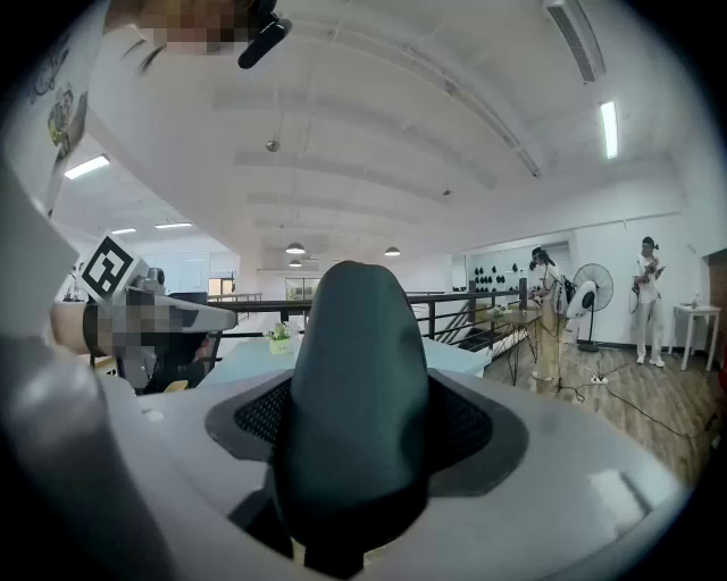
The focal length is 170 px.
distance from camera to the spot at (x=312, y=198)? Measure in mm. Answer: 4545 mm, roughly.
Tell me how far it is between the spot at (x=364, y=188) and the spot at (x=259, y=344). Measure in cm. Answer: ~447.3 cm
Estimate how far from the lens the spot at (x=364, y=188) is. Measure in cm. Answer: The spot at (x=364, y=188) sits about 423.7 cm away.
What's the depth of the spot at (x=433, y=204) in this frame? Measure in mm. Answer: Maybe 4803 mm.
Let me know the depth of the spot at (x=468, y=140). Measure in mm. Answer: It's 2231 mm away.
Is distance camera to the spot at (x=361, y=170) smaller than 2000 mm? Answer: No.
